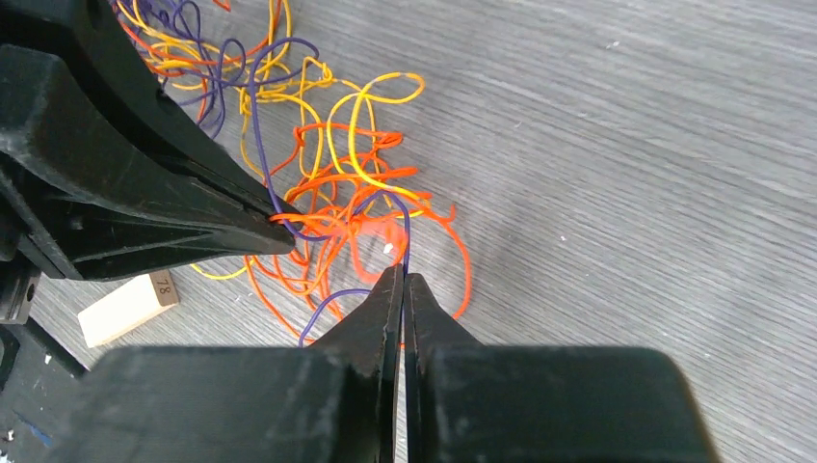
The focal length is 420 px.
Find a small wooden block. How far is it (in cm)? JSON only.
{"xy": [145, 296], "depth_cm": 25.1}
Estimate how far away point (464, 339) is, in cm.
8.7
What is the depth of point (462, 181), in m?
0.19
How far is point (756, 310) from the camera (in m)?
0.15
